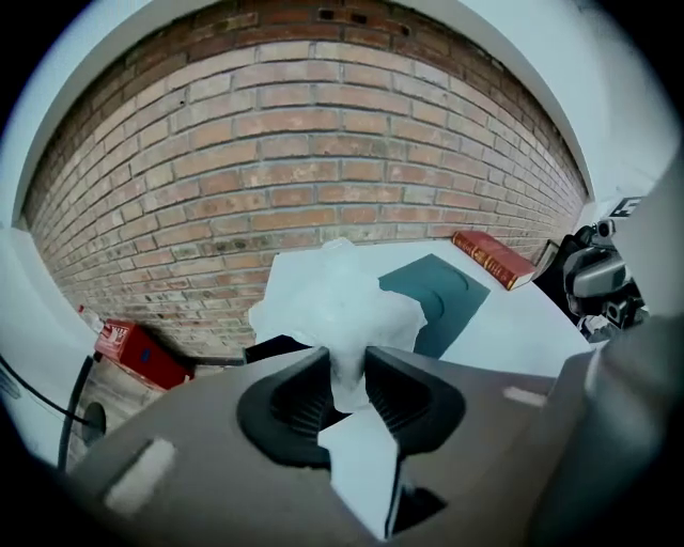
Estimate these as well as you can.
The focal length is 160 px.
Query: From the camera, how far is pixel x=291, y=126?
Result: roughly 28cm
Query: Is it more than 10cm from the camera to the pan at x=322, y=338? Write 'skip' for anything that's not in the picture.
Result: skip
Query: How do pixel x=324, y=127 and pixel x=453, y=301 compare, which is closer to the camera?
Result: pixel x=453, y=301
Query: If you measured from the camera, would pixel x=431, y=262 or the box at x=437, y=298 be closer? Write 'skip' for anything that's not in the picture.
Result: the box at x=437, y=298
